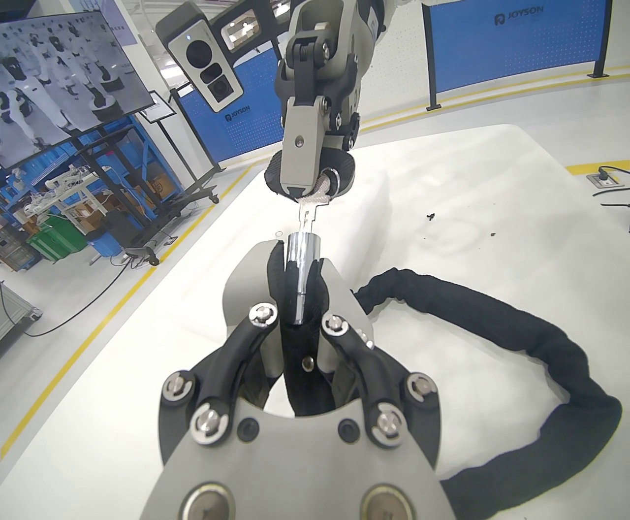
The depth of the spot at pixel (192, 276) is 31 centimeters.
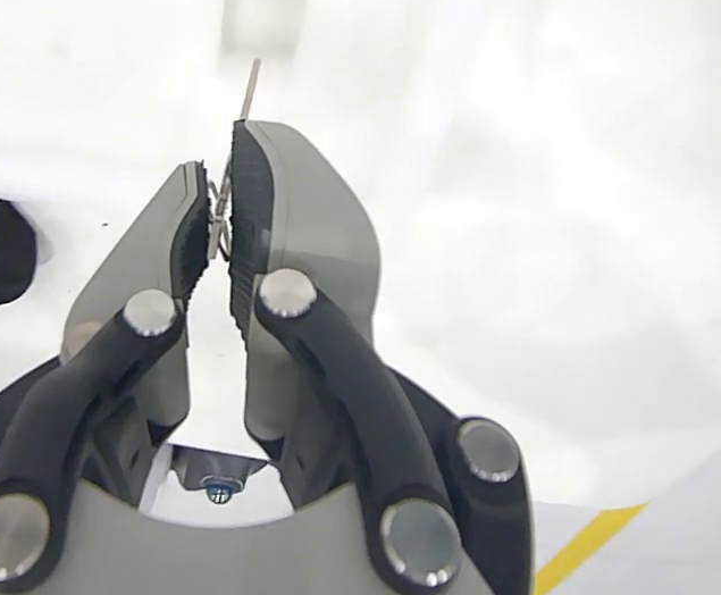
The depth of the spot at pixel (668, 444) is 38 centimeters.
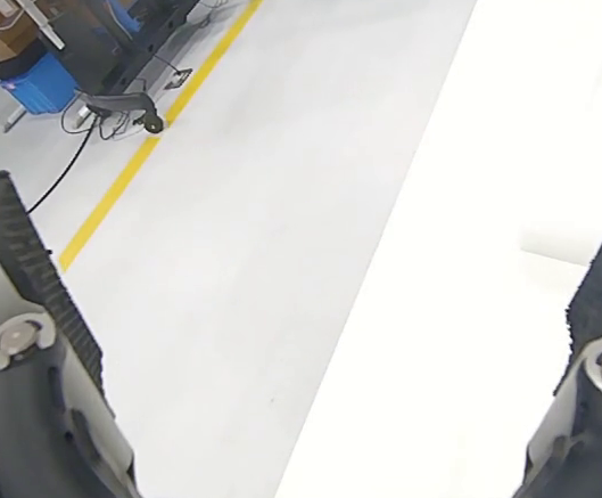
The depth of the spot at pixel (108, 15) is 230 centimeters.
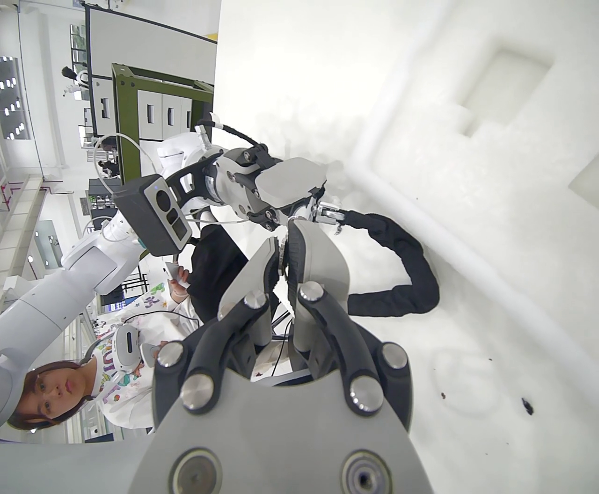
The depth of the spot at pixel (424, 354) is 23 centimeters.
